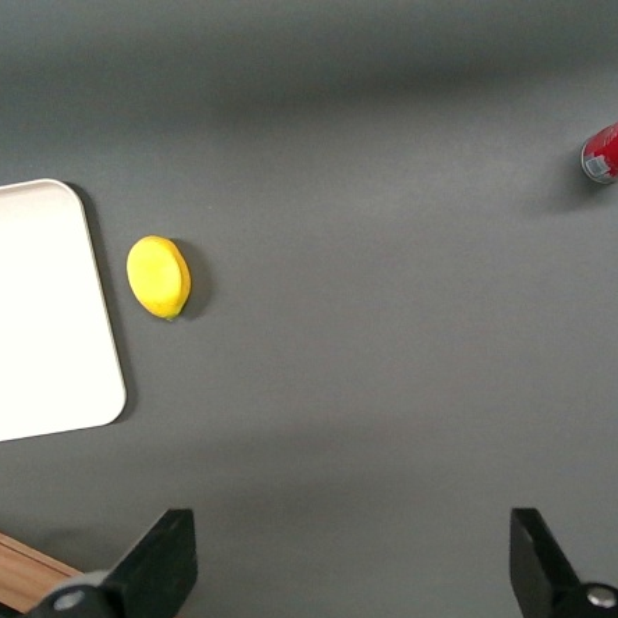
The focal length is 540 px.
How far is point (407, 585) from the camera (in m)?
0.625
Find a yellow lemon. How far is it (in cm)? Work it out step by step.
Position in the image: (159, 277)
Endpoints: (140, 239), (178, 314)
Apparent size = √((178 − 140)² + (314 − 239)²) = 84 px
Physical size ≈ 8.3 cm
Distance = focal length × physical size / apparent size = 540 × 8.3 / 84 = 53.4 cm
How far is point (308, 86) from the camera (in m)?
0.552
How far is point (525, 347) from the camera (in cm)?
58.7
